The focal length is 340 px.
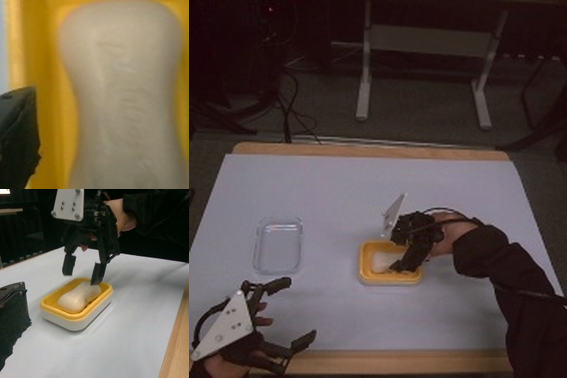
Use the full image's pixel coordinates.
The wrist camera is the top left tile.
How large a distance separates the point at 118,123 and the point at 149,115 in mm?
12

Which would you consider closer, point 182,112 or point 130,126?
point 130,126

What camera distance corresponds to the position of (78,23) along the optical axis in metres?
0.130

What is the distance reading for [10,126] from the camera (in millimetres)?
78

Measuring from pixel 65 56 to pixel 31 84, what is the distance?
19 millimetres

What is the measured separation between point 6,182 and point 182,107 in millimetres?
103

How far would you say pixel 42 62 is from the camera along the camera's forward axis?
0.147 meters

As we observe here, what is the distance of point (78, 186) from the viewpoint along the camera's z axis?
0.427 feet

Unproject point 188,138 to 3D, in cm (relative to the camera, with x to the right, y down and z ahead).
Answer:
(4.4, 2.1, 15.5)

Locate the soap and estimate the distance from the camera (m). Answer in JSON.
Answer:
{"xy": [126, 115], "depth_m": 0.124}

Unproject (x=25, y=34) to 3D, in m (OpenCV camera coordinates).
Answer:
(-0.028, -0.024, 0.136)

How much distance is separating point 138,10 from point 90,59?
1.05 inches

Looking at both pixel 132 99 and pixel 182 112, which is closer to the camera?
pixel 132 99

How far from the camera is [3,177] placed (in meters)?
0.073

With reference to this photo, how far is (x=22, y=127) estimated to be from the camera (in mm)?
85

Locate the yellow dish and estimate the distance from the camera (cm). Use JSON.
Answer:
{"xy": [33, 10], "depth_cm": 14.2}

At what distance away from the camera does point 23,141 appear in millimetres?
87

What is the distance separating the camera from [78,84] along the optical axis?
13.1cm
